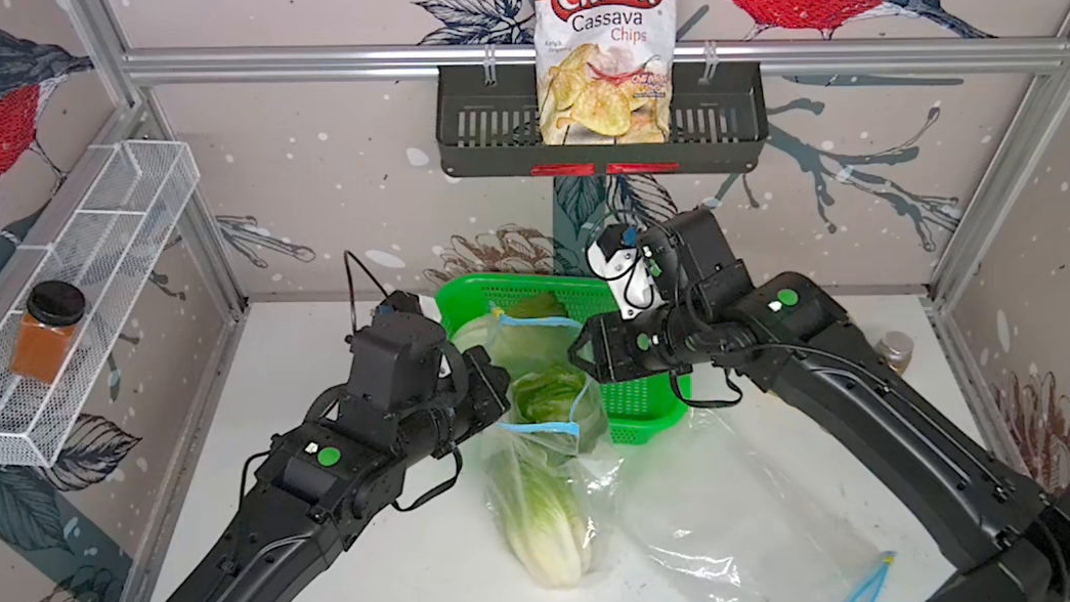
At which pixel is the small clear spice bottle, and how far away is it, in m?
(897, 349), 1.016 m
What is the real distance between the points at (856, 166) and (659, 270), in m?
0.681
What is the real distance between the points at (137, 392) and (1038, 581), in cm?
102.9
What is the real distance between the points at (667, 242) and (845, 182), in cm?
69.5
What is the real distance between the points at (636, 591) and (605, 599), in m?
0.039
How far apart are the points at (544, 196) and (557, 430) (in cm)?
55.2
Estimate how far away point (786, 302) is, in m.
0.554
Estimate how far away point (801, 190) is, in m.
1.166
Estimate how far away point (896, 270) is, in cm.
125.0
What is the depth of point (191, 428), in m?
1.134
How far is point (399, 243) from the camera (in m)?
1.217
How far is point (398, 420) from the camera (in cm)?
54.7
